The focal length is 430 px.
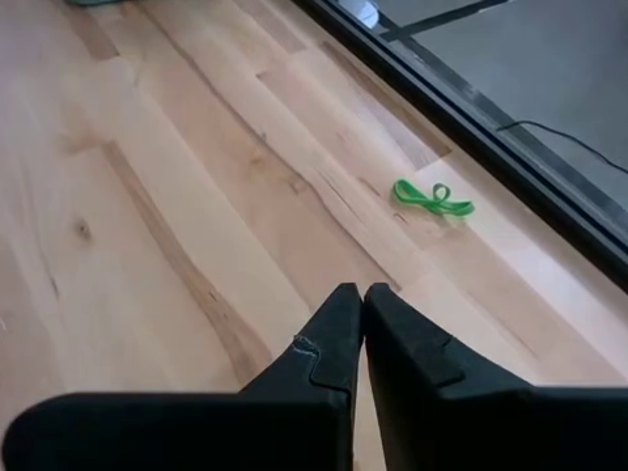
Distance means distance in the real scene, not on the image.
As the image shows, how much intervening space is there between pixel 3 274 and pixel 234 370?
155mm

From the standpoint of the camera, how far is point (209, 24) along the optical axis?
0.416 meters

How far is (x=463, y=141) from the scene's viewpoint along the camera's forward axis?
13.51 inches

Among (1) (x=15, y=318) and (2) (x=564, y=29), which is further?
(2) (x=564, y=29)

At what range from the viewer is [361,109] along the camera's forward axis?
36.3cm

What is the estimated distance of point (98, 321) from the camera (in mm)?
251

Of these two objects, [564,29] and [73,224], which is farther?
[564,29]

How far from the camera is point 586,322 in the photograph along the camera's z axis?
26.7 centimetres

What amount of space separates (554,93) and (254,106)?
1795 millimetres

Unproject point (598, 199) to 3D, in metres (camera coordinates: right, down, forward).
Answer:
(0.991, -0.125, 1.442)

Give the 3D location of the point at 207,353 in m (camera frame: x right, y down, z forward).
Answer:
(-0.060, 0.067, 0.244)

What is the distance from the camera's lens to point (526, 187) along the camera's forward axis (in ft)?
1.029

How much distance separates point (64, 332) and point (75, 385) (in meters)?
0.032

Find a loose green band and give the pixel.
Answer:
(433, 199)

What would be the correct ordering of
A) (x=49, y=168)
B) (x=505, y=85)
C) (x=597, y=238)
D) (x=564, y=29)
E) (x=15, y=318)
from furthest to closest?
(x=564, y=29) > (x=505, y=85) > (x=49, y=168) > (x=597, y=238) > (x=15, y=318)

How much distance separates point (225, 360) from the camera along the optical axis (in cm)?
24.3

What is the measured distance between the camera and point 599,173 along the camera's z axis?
1.504 m

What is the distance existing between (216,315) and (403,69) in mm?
264
